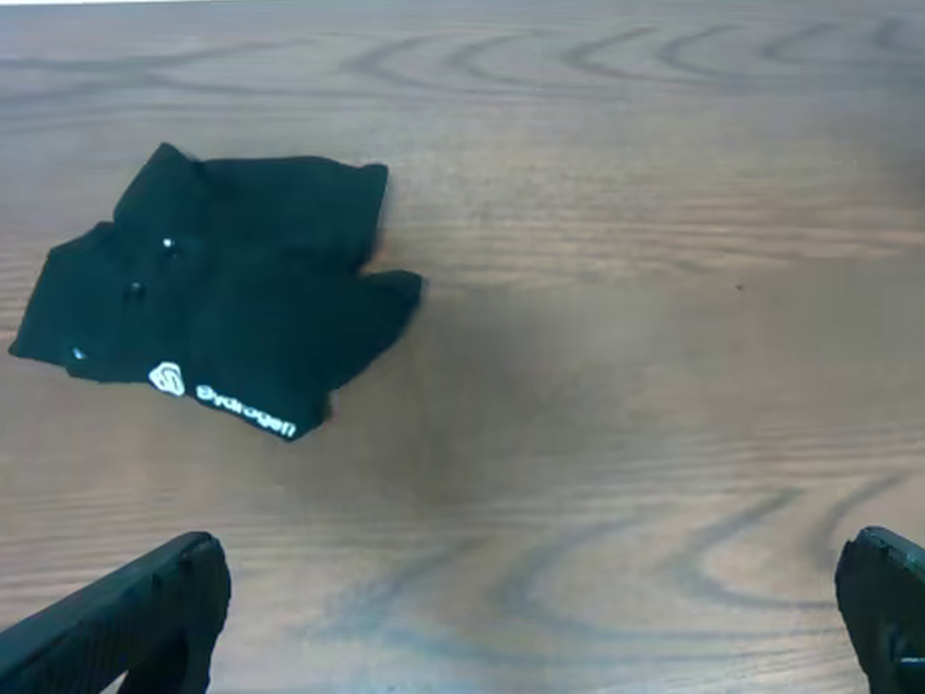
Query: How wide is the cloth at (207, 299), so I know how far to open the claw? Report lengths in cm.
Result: 21.2 cm.
